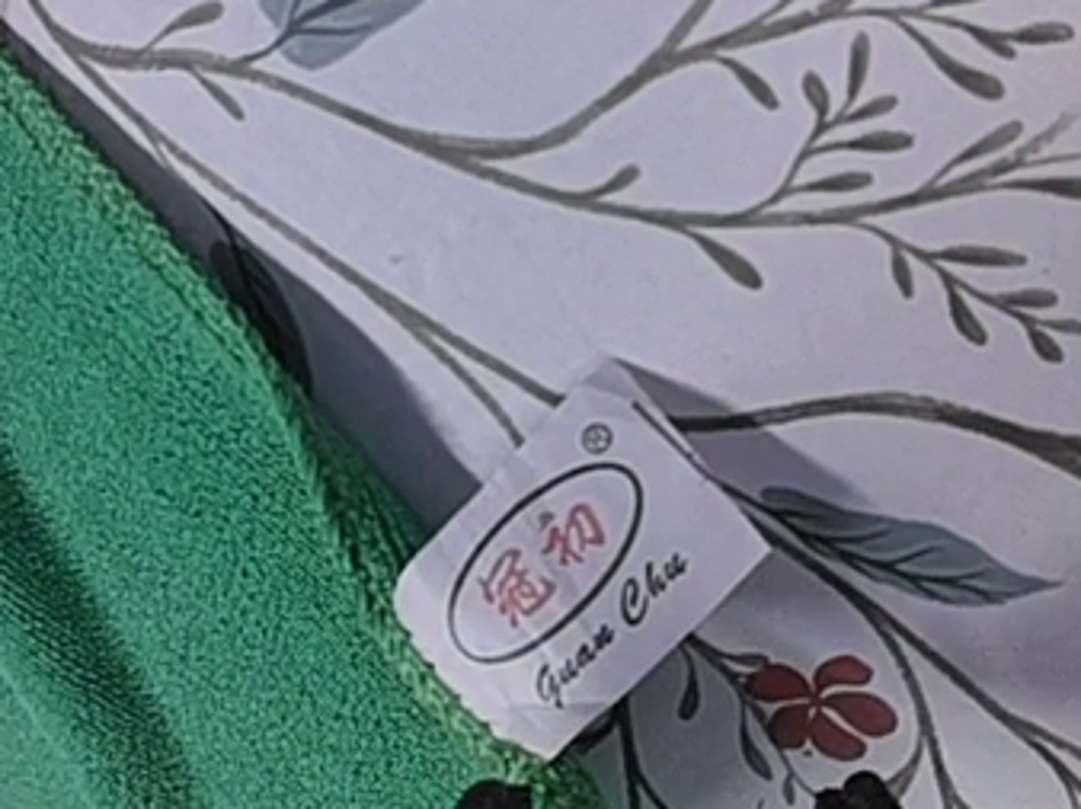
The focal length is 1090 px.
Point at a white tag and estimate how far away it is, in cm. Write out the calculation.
Position in the image: (599, 545)
Endpoints: (490, 484), (664, 658)
Apparent span = √((664 − 490)² + (658 − 484)²) = 246 px
Physical span ≈ 2.4 cm
Distance = focal length × physical span ÷ apparent span = 1090 × 2.4 ÷ 246 = 10.6 cm
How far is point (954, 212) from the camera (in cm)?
9.2
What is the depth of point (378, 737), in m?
0.128
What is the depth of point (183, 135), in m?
0.114
